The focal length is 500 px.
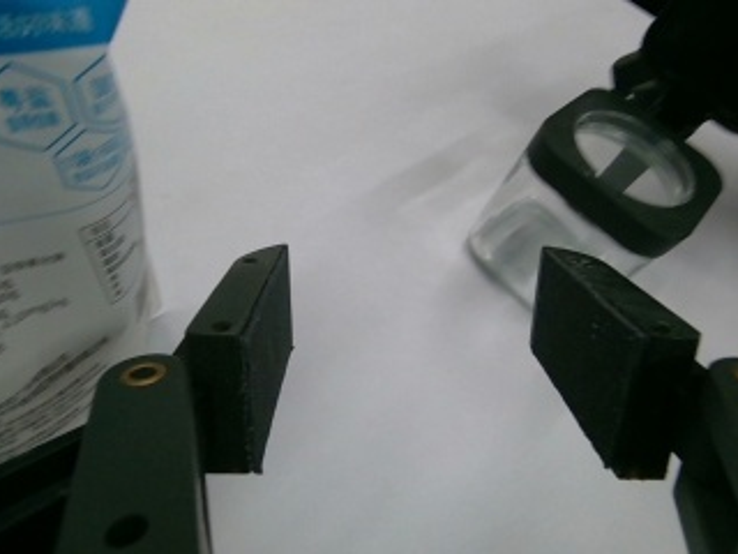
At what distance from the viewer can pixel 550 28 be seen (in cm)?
44.0

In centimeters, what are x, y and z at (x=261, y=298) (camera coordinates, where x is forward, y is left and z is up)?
(8.6, 1.9, -0.4)

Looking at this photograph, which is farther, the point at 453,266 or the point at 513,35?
the point at 513,35

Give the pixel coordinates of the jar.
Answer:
(616, 190)

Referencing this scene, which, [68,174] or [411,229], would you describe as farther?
[411,229]

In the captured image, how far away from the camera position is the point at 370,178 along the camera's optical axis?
0.281 m

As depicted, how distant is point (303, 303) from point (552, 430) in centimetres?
12.5

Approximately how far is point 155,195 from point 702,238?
0.336 meters

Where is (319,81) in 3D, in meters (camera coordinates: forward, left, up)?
(0.317, 0.032, 0.124)

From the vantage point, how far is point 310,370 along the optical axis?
0.210 meters

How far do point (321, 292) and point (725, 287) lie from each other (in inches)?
10.05

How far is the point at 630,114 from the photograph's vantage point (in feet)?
0.763

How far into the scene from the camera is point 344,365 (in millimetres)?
215

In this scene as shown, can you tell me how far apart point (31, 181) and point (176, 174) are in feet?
0.551

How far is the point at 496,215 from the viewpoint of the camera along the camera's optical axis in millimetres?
242

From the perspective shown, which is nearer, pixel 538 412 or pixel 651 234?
pixel 651 234

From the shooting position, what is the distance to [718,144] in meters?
0.406

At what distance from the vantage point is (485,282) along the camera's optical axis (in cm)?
26.0
